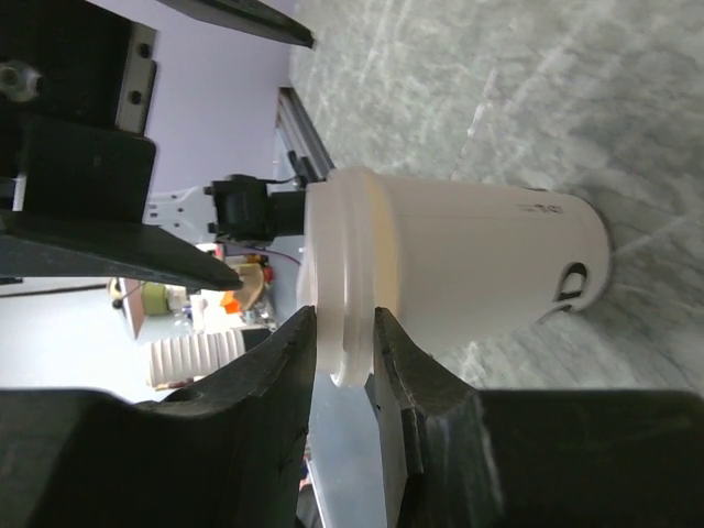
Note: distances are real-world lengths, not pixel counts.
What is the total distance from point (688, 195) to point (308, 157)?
1.778 feet

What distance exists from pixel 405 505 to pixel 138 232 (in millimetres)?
161

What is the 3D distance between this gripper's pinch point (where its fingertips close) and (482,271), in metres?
0.054

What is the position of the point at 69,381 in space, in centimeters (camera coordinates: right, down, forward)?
(-183.2, 75.6, 270.2)

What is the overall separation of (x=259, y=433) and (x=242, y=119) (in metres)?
0.797

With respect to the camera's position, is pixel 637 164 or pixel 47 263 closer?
pixel 47 263

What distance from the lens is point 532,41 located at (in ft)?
0.751

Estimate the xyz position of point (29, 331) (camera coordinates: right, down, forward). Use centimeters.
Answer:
(-220.9, 46.9, 285.6)

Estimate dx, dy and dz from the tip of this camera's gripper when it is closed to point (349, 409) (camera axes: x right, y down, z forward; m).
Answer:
(-0.009, 0.178, 0.423)

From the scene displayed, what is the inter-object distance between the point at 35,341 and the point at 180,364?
8.868 feet

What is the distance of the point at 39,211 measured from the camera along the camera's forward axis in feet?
0.559

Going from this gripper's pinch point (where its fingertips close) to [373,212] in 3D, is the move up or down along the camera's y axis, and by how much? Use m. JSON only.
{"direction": "up", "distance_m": 0.035}

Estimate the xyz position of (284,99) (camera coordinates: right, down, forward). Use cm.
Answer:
(-13.3, -28.5, 76.0)

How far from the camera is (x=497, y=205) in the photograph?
6.93 inches

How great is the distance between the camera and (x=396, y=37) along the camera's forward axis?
36.6 centimetres

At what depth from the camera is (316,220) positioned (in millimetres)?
150

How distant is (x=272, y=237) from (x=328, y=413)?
29.8cm

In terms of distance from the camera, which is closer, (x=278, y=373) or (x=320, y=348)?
(x=278, y=373)

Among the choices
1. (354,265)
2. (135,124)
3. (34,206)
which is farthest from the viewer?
(135,124)

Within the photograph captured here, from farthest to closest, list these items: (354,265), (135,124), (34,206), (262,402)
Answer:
(135,124) → (34,206) → (354,265) → (262,402)

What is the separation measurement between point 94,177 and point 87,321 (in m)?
3.359

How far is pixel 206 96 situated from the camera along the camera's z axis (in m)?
0.738

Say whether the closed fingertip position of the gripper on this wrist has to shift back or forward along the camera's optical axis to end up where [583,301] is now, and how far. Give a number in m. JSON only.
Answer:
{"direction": "forward", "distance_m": 0.052}

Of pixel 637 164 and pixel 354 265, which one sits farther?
pixel 637 164

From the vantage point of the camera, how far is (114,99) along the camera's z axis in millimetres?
186

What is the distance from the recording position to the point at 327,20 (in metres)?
0.526

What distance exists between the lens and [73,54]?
0.172 meters
